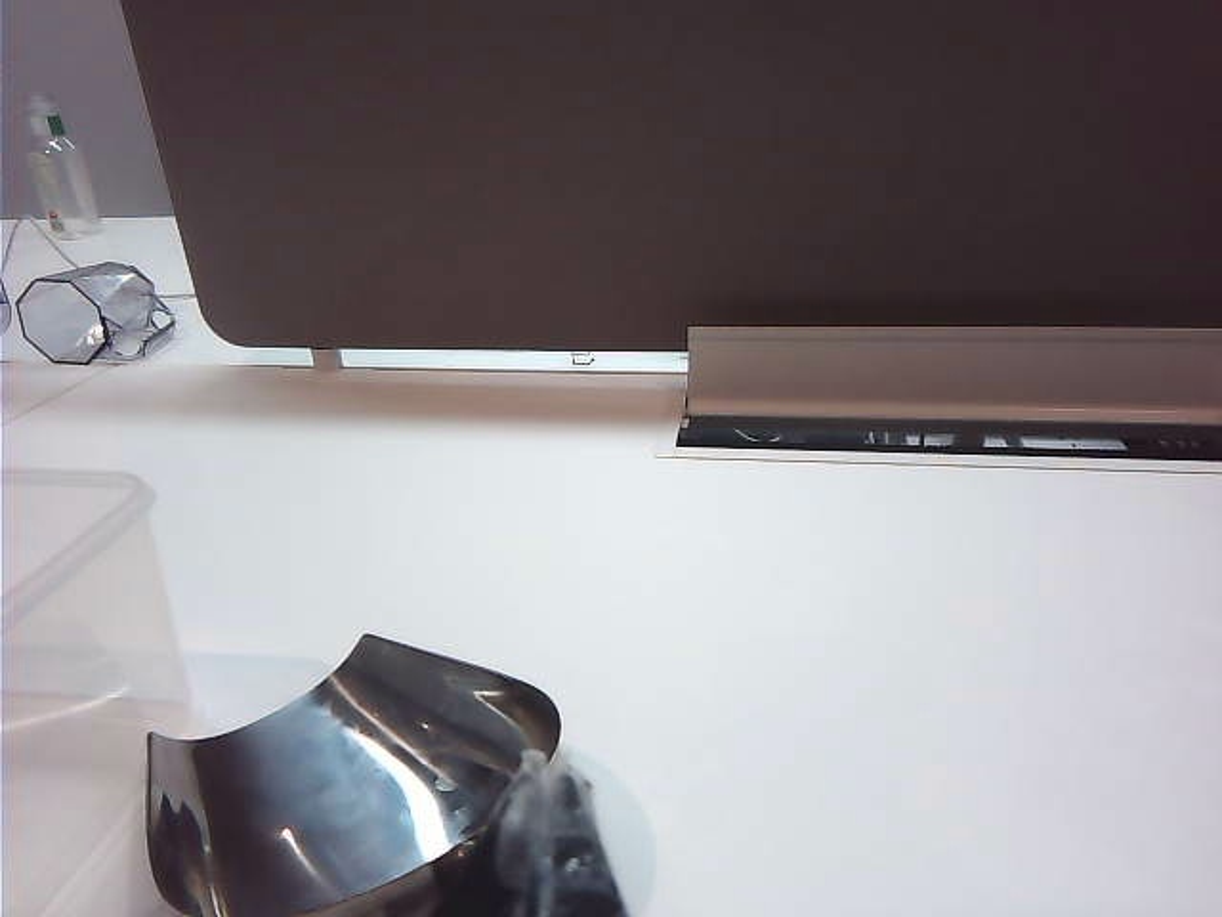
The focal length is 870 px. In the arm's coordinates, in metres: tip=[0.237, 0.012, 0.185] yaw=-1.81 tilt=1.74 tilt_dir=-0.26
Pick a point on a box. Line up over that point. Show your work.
Box: at (67, 575)
Going straight down, the gripper lands: below the image
Offset right in the image ~ -0.195 m
Offset up in the image ~ 0.191 m
Image right, in the arm's axes = (cos(yaw), sin(yaw)) = (cos(-1.81), sin(-1.81)) = (-0.237, -0.972)
Image up, in the arm's axes = (-sin(yaw), cos(yaw)) = (0.972, -0.237)
Move = offset right * image right + offset up * image up = -0.195 * (-0.237, -0.972) + 0.191 * (0.972, -0.237) = (0.232, 0.144) m
New position = tip + move = (0.237, 0.012) + (0.232, 0.144) = (0.469, 0.156) m
Length of the move = sqrt(0.232**2 + 0.144**2) = 0.273 m
Lined up before moving (within 0.02 m)? 0.273 >= 0.02, so no
